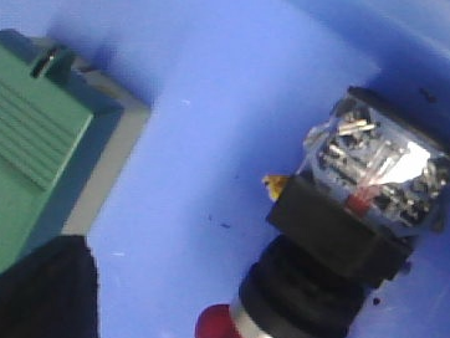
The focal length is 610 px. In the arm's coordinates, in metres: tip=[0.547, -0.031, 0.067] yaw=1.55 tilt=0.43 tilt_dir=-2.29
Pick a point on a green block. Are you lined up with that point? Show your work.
Green block: at (10, 159)
Spot straight below the gripper: (316, 276)
Offset right in the image: about -0.079 m
Offset up in the image: about 0.020 m
Image right, in the arm's axes = (cos(yaw), sin(yaw)) = (cos(1.55), sin(1.55)) = (0.021, 1.000)
Image up, in the arm's axes = (-sin(yaw), cos(yaw)) = (-1.000, 0.021)
Move = offset right * image right + offset up * image up = -0.079 * (0.021, 1.000) + 0.020 * (-1.000, 0.021) = (-0.022, -0.079) m
Goal = tip + move = (0.547, -0.031) + (-0.022, -0.079) = (0.525, -0.110) m
Length of the move = sqrt((-0.022)^2 + (-0.079)^2) = 0.082 m
Lined up (within 0.02 m)? 0.082 >= 0.02, so no
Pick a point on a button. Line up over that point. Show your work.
Button: at (327, 262)
Spot straight below the gripper: (316, 276)
Offset right in the image: about 0.002 m
Offset up in the image: about 0.004 m
Image right, in the arm's axes = (cos(yaw), sin(yaw)) = (cos(1.55), sin(1.55)) = (0.021, 1.000)
Image up, in the arm's axes = (-sin(yaw), cos(yaw)) = (-1.000, 0.021)
Move = offset right * image right + offset up * image up = 0.002 * (0.021, 1.000) + 0.004 * (-1.000, 0.021) = (-0.004, 0.002) m
Goal = tip + move = (0.547, -0.031) + (-0.004, 0.002) = (0.543, -0.029) m
Length of the move = sqrt((-0.004)^2 + 0.002^2) = 0.004 m
Lined up before the move (within 0.02 m)? 0.004 < 0.02, so yes
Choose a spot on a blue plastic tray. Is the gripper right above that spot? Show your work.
Blue plastic tray: at (204, 22)
Spot straight below the gripper: (316, 276)
Offset right in the image: about -0.041 m
Offset up in the image: about 0.058 m
Image right, in the arm's axes = (cos(yaw), sin(yaw)) = (cos(1.55), sin(1.55)) = (0.021, 1.000)
Image up, in the arm's axes = (-sin(yaw), cos(yaw)) = (-1.000, 0.021)
Move = offset right * image right + offset up * image up = -0.041 * (0.021, 1.000) + 0.058 * (-1.000, 0.021) = (-0.059, -0.040) m
Goal = tip + move = (0.547, -0.031) + (-0.059, -0.040) = (0.488, -0.071) m
Length of the move = sqrt((-0.059)^2 + (-0.040)^2) = 0.071 m
Lined up (within 0.02 m)? 0.071 >= 0.02, so no
